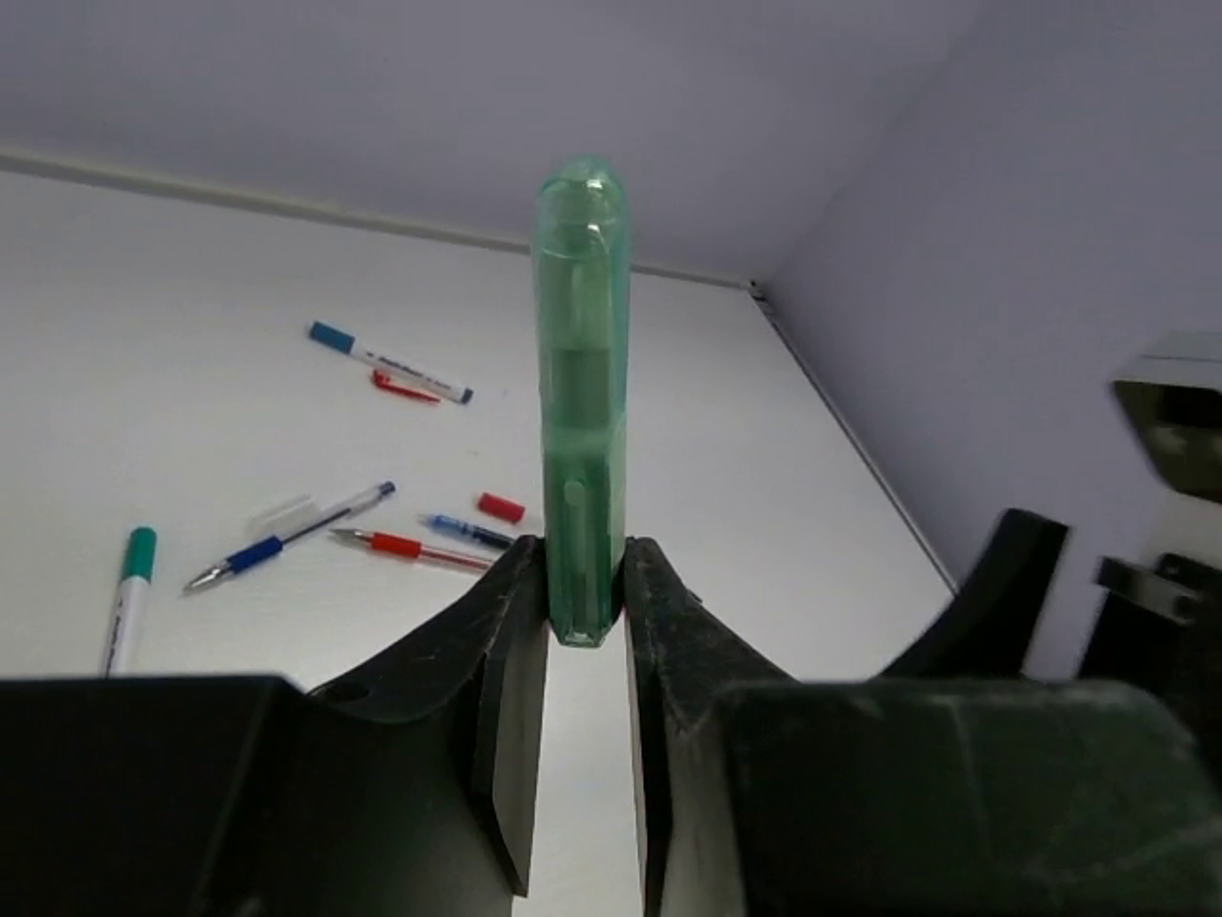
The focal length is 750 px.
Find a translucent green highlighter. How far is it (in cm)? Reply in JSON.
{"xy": [583, 234], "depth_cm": 9.9}
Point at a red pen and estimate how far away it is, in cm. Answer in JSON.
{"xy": [379, 543], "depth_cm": 44.5}
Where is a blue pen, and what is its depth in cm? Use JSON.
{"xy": [264, 549], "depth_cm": 40.5}
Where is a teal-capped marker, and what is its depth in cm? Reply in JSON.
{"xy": [142, 543], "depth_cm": 37.6}
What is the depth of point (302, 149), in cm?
59.8
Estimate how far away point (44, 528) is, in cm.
36.4
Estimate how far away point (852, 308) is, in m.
0.880
